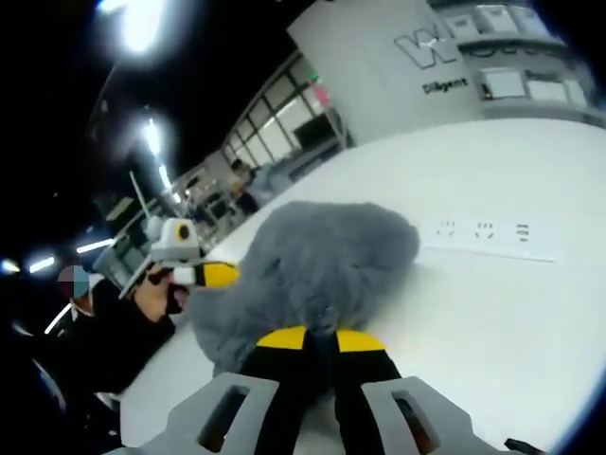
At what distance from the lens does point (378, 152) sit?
663 mm

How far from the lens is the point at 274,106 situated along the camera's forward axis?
3.548 m

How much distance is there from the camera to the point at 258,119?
4054mm

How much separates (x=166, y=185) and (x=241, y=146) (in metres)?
2.447

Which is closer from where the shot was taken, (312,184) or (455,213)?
(455,213)

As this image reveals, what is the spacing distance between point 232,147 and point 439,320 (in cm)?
640.7

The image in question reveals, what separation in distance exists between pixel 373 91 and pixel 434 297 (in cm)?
253.6

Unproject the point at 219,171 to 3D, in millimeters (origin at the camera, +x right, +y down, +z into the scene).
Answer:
(-2896, -1938, 5291)

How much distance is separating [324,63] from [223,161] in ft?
15.095

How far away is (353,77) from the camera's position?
6.044 feet

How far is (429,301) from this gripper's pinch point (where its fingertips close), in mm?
89

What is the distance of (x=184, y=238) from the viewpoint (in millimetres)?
284

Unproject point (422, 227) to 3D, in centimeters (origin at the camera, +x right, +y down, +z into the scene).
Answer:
(13.6, -1.1, 23.1)

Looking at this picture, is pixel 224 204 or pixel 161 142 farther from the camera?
pixel 224 204

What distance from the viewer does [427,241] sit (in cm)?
20.6

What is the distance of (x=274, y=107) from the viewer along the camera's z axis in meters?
3.568

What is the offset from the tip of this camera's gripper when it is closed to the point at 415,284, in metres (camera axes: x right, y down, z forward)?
(0.083, -0.009, 0.043)

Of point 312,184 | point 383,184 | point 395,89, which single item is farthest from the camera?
point 395,89

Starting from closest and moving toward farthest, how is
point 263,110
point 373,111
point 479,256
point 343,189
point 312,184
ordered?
point 479,256
point 343,189
point 312,184
point 373,111
point 263,110

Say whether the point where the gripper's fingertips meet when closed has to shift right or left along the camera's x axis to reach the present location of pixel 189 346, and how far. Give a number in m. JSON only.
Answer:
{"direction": "left", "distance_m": 0.227}

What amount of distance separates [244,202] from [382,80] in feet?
8.327

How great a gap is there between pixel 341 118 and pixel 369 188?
230.4cm

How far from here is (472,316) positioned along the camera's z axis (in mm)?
112

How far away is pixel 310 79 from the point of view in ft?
8.844

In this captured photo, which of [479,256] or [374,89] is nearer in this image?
[479,256]

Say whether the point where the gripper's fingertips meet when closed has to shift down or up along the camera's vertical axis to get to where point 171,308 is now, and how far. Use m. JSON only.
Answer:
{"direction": "down", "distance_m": 0.080}

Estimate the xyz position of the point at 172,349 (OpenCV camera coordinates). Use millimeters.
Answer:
(-277, 219, 267)
